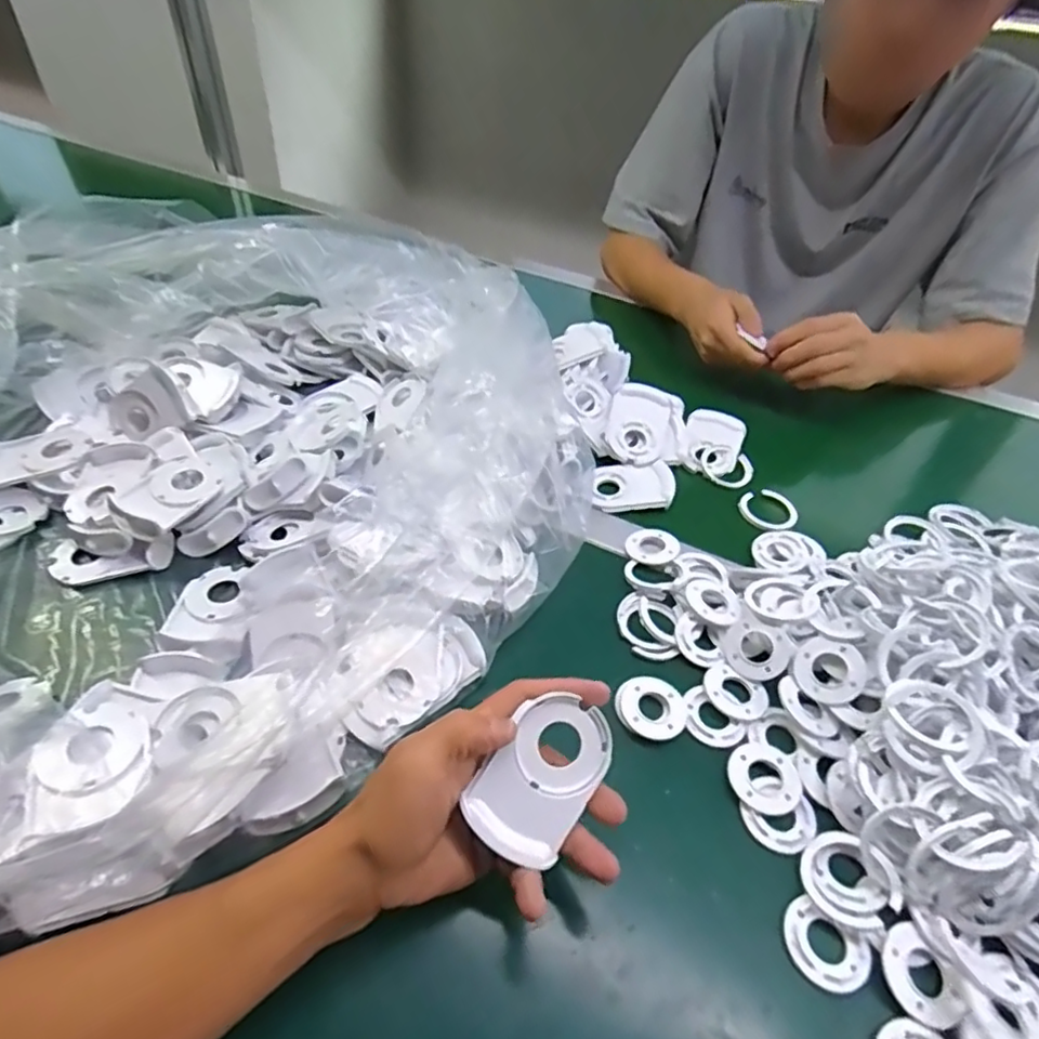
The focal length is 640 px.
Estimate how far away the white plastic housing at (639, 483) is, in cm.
59.5
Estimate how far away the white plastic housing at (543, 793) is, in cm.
33.7
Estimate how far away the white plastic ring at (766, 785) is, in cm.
40.7
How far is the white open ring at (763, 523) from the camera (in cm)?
59.7
